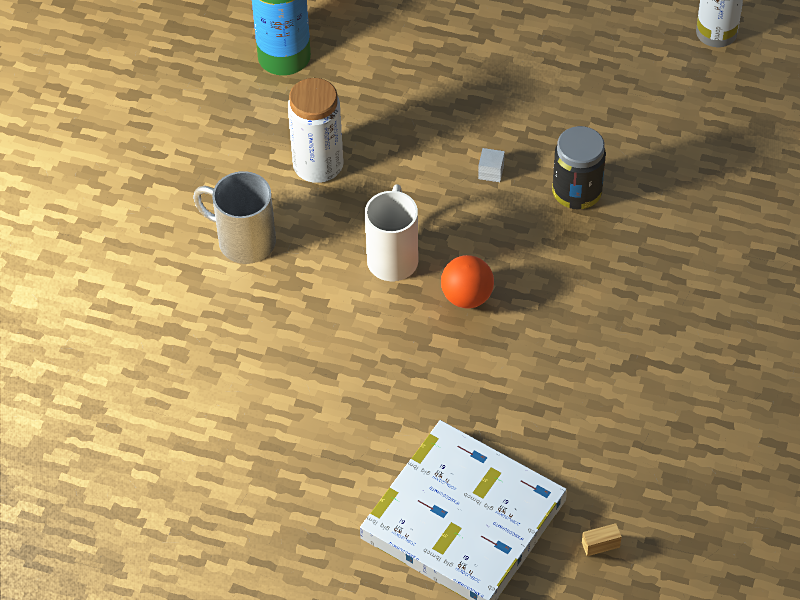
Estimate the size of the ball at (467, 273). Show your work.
Actual span ≈ 6.7 cm
Opposite edges: (467, 255), (467, 307)
Span in pixels = 307 − 255 = 52 px
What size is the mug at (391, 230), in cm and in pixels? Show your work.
Actual span ≈ 12.1 cm
Opposite edges: (391, 191), (391, 280)
Span in pixels = 280 − 191 = 89 px
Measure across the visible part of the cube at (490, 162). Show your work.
Actual span ≈ 4.2 cm
Opposite edges: (488, 180), (493, 150)
Span in pixels = √((493 − 488)² + (180 − 150)²) = 30 px
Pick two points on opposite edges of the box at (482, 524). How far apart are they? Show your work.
Actual span ≈ 18.9 cm
Opposite edges: (398, 476), (529, 551)
Span in pixels = √((529 − 398)² + (551 − 476)²) = 151 px
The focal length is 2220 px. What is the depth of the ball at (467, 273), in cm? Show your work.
Distance = focal length × actual span ÷ span in pixels = 2220 × 6.7 ÷ 52 = 286.0 cm
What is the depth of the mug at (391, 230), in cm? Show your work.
Distance = focal length × actual span ÷ span in pixels = 2220 × 12.1 ÷ 89 = 301.8 cm
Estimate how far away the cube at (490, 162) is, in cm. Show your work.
Distance = focal length × actual span ÷ span in pixels = 2220 × 4.2 ÷ 30 = 310.8 cm
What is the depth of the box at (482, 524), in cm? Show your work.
Distance = focal length × actual span ÷ span in pixels = 2220 × 18.9 ÷ 151 = 277.9 cm
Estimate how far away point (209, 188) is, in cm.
291.9
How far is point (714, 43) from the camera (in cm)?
315.5
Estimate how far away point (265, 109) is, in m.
3.11
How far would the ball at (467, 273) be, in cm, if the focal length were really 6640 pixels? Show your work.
Distance = focal length × actual span ÷ span in pixels = 6640 × 6.7 ÷ 52 = 855.5 cm
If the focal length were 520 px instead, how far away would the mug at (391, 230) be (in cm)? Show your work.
Distance = focal length × actual span ÷ span in pixels = 520 × 12.1 ÷ 89 = 70.7 cm
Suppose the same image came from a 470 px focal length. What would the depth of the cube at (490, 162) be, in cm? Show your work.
Distance = focal length × actual span ÷ span in pixels = 470 × 4.2 ÷ 30 = 65.8 cm
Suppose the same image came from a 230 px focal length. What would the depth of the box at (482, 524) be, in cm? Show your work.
Distance = focal length × actual span ÷ span in pixels = 230 × 18.9 ÷ 151 = 28.8 cm
